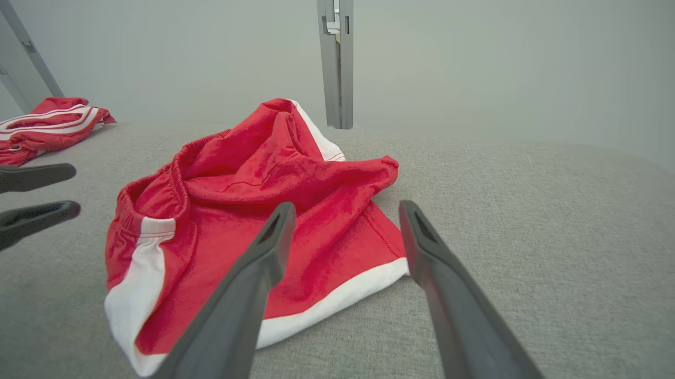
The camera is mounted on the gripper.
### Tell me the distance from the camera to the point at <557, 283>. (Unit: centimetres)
roughly 18.4 centimetres

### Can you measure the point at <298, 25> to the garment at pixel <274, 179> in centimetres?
roughly 52.7 centimetres

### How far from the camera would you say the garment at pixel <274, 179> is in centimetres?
roughly 22.7 centimetres

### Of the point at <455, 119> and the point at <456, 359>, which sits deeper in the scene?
the point at <455, 119>

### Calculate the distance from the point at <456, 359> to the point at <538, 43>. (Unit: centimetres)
roughly 68.5 centimetres

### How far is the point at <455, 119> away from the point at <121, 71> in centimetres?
roughly 98.7 centimetres

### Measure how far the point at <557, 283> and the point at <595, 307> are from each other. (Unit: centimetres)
roughly 2.4 centimetres

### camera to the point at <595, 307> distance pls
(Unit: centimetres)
roughly 16.8 centimetres

